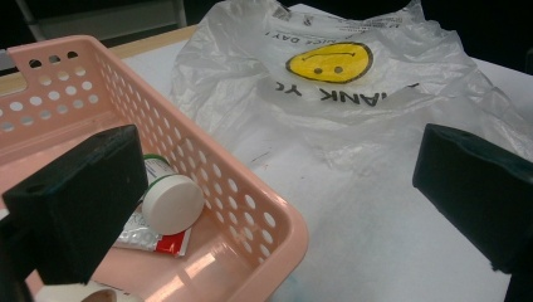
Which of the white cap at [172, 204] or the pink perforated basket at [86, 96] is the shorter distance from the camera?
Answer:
The white cap.
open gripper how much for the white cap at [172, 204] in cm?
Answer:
3.9 centimeters.
